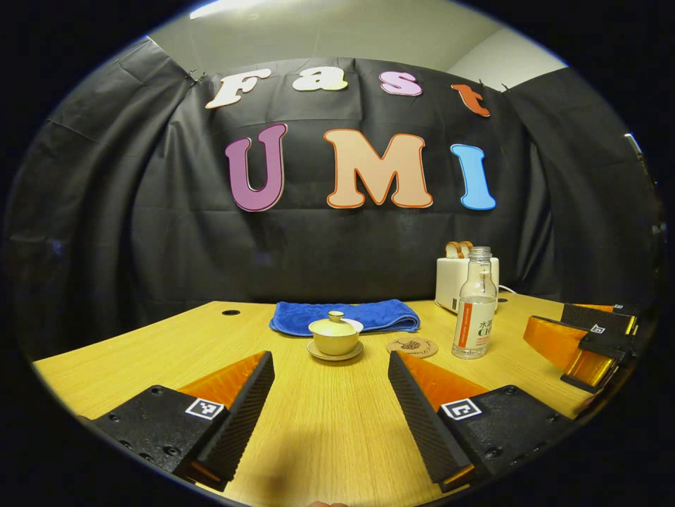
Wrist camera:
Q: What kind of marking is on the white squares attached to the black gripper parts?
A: They carry black-and-white square marker patterns, like simple codes.
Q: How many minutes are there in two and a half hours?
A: Two and a half hours is 150 minutes.
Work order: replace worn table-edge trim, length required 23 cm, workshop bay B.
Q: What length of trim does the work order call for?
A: 23 cm
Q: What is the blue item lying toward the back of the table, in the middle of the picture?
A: A folded towel
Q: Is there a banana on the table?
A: No, there isn't.
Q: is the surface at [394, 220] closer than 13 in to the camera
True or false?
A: False
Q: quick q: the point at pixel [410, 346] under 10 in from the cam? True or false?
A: False
